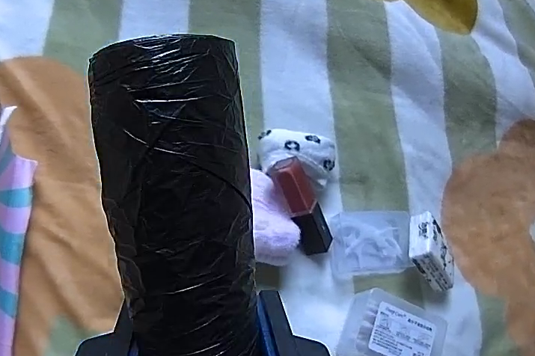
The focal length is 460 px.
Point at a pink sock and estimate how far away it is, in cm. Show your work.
Pixel: (275, 226)
Edges: (274, 183), (277, 266)
Span in the image = √((277 − 274)² + (266 − 183)²) = 83 px
Actual span ≈ 7.0 cm
Depth = focal length × actual span ÷ span in the image = 460 × 7.0 ÷ 83 = 38.8 cm
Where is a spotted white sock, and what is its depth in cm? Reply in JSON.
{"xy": [298, 152], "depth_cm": 39.1}
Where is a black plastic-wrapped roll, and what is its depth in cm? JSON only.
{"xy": [182, 253], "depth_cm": 8.8}
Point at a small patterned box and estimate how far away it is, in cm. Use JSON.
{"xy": [429, 249], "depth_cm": 36.9}
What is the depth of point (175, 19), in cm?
44.6
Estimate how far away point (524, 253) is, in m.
0.423
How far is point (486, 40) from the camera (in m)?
0.484
